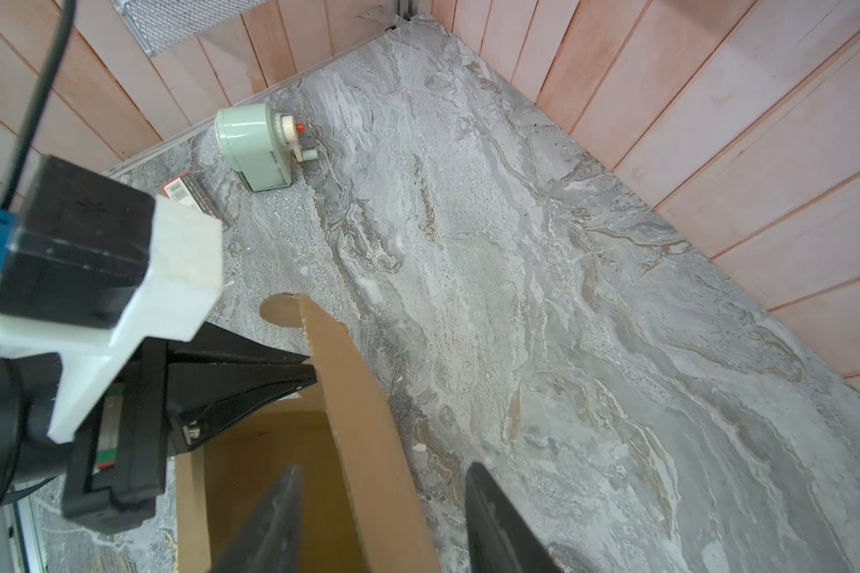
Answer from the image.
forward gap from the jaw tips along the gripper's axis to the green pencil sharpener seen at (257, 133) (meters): 0.332
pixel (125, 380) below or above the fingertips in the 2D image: above
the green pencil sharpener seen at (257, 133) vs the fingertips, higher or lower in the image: higher
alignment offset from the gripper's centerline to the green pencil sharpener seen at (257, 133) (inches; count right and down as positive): (-5.1, -2.7)
